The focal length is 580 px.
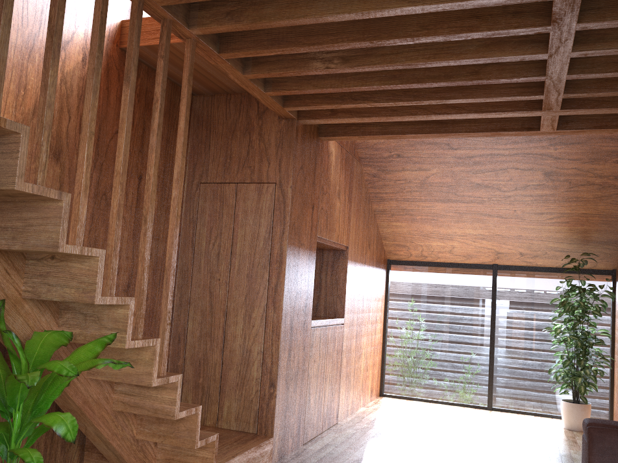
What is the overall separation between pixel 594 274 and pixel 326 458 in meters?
3.62

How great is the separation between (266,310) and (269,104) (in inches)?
53.0

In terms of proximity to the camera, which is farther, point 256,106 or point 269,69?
point 256,106

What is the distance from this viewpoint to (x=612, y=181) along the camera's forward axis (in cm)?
489

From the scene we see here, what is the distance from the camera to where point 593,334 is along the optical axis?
5.83m

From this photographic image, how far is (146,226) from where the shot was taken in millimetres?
2486

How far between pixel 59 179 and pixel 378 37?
1.80 meters

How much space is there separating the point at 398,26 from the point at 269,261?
5.97 ft

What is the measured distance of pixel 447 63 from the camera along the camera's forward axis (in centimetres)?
283

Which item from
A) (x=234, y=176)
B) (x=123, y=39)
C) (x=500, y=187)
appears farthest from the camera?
(x=500, y=187)

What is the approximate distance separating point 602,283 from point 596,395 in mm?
1140

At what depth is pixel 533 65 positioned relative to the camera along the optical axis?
2.93 metres

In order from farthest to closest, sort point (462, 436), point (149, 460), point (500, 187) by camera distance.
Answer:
point (500, 187)
point (462, 436)
point (149, 460)

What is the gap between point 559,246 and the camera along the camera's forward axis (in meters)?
5.74

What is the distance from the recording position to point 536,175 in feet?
16.6

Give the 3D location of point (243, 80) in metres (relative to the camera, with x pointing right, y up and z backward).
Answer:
(-0.37, 0.86, -3.27)

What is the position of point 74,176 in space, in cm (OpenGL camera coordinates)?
(-128, 30, -316)

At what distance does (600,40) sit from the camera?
8.43ft

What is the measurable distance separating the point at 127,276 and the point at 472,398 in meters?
4.16

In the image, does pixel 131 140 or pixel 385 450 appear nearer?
pixel 131 140

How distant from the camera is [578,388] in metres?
5.28

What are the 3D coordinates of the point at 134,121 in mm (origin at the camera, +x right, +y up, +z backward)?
(-1088, 687, -3627)

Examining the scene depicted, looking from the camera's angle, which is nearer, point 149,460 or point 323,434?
point 149,460
